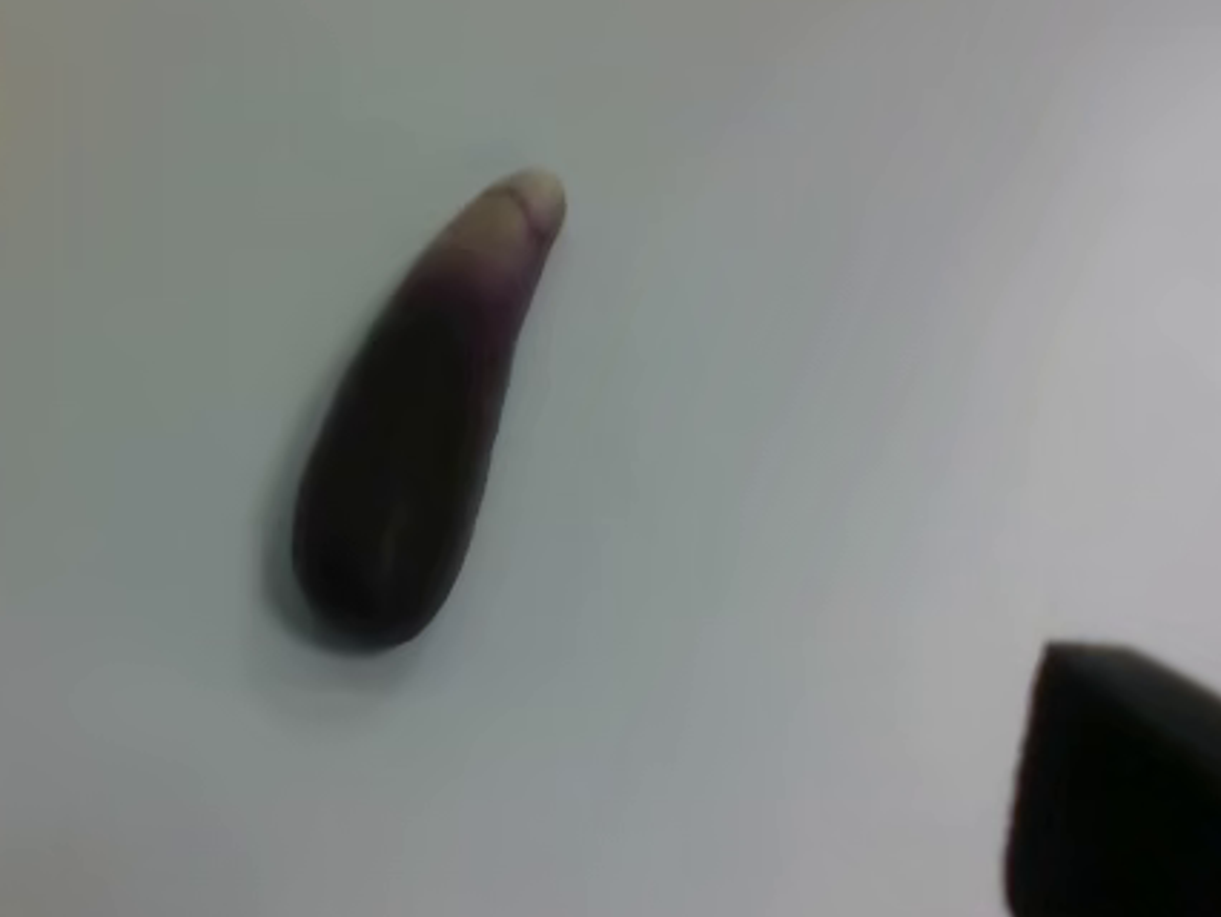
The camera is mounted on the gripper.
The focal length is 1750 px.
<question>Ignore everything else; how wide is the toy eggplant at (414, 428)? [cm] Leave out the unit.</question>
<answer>4.0</answer>
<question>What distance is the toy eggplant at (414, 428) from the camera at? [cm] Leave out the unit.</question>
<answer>41.0</answer>
